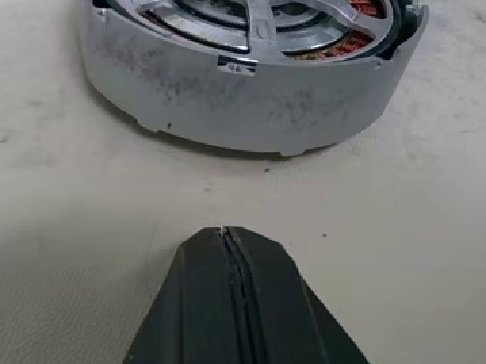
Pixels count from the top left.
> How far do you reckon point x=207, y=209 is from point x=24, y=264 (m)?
0.039 m.
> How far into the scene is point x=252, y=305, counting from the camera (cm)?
6.9 cm.
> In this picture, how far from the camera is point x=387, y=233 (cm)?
11.9 cm.
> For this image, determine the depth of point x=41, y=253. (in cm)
9.7 cm.
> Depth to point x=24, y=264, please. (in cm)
9.5 cm.
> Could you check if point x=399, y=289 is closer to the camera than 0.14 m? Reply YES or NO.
YES.
